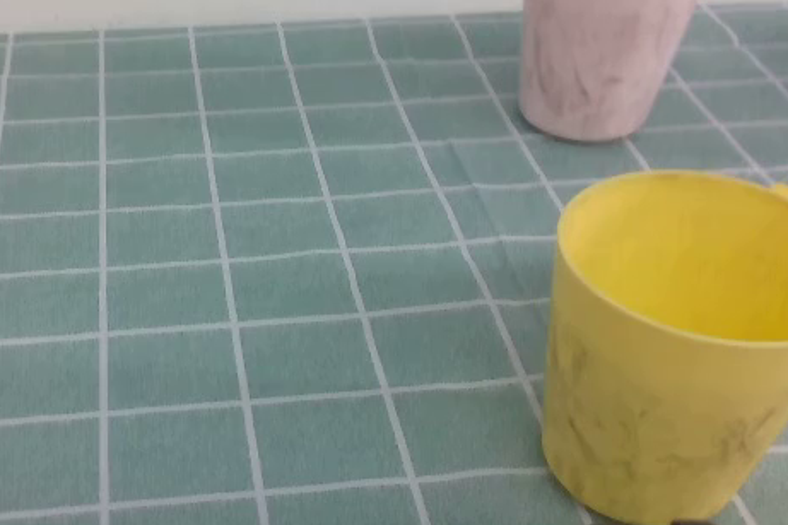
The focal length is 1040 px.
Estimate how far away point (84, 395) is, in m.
0.369
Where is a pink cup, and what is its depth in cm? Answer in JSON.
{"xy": [607, 23], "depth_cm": 45.0}
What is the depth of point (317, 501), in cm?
33.2
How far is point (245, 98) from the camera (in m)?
0.538
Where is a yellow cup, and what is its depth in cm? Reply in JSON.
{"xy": [677, 344], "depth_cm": 25.9}
